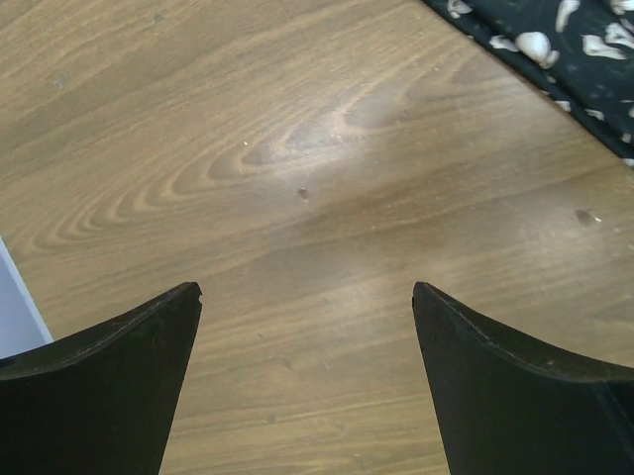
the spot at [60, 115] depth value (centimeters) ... 23.8
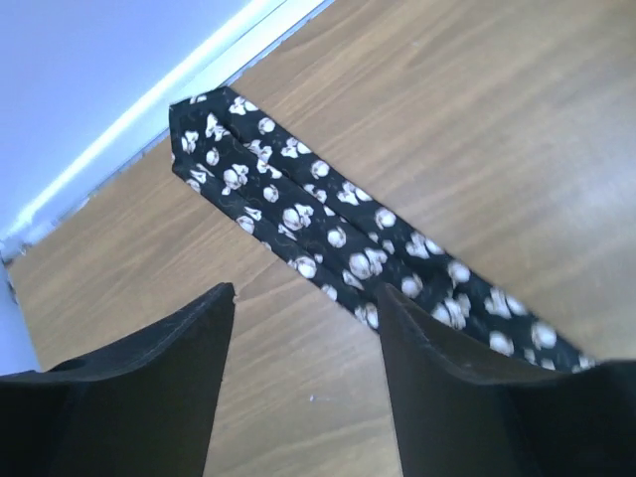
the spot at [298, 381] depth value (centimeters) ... 26.8
